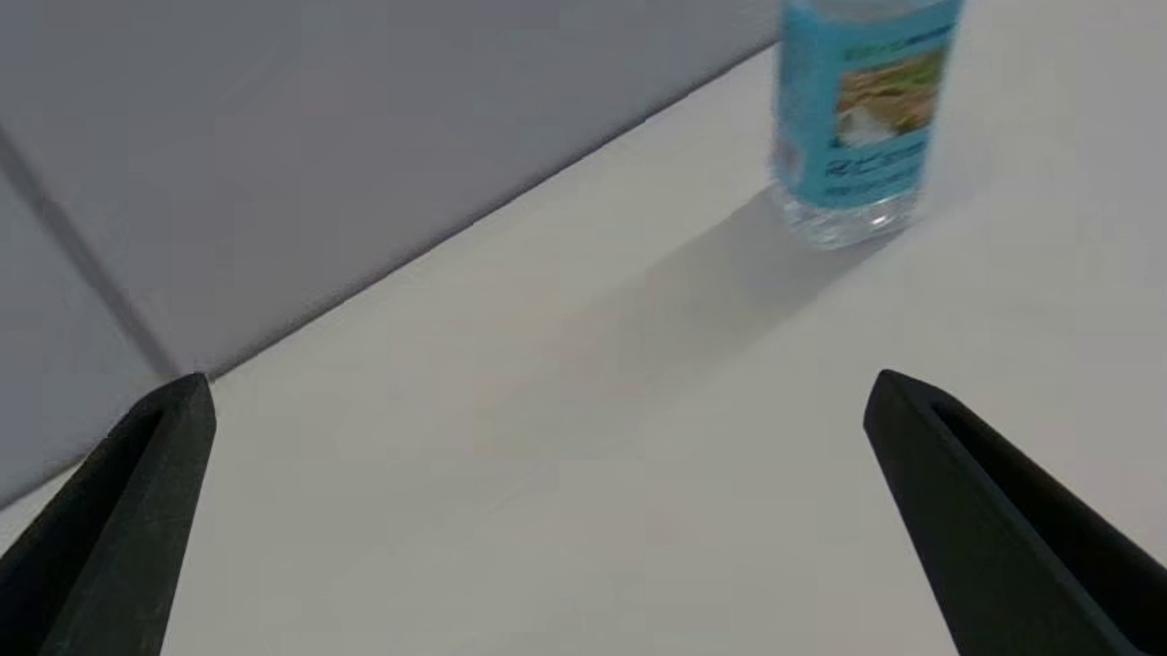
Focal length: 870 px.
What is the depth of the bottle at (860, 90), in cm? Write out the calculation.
Real size ≈ 6.0 cm
Endpoints: (776, 82), (937, 99)
Size in the image = sqrt((937 - 776)^2 + (99 - 82)^2) = 162 px
Depth = focal length * real size / size in the image = 870 * 6.0 / 162 = 32.2 cm
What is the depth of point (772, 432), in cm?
33.3
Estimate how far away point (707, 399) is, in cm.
34.7
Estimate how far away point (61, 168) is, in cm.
31.9
